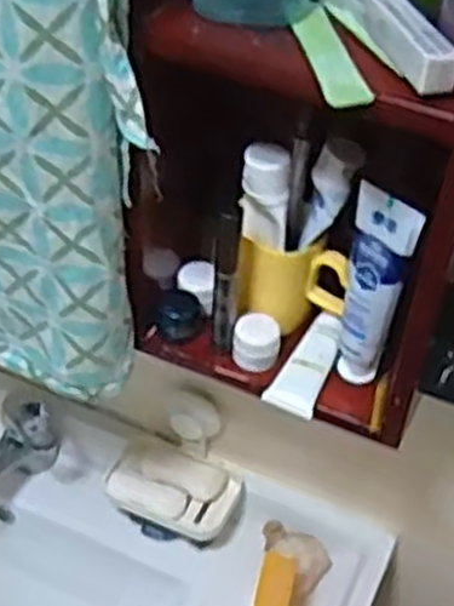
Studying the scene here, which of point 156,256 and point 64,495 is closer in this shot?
point 156,256

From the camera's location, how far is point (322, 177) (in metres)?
0.663

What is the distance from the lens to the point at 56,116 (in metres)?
0.566

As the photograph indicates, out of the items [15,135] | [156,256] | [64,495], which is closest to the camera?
[15,135]

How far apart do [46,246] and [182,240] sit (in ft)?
0.457

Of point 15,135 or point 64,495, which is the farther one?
point 64,495

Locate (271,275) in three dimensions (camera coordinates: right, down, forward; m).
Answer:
(0.034, -0.020, 0.700)

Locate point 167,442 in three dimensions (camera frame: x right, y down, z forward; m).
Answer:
(-0.063, 0.150, 0.984)

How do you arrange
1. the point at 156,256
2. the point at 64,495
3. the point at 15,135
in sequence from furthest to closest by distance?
the point at 64,495
the point at 156,256
the point at 15,135

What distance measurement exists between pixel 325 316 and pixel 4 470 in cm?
43.3

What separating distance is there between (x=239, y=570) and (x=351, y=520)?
14.1cm

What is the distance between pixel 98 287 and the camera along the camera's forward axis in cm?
64.4

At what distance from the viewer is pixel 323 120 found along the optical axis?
0.650 meters

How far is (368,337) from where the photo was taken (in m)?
0.669

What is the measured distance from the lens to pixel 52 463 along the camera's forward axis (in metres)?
1.036

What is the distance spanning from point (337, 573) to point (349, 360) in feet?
1.095

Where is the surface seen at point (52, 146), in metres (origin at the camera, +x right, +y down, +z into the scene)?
(-0.108, -0.097, 0.578)

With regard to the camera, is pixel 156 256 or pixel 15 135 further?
pixel 156 256

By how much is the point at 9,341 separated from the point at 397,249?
0.313m

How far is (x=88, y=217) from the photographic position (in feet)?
2.002

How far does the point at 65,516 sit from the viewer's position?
40.06 inches

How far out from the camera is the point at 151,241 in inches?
28.85

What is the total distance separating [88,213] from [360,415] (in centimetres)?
25.8
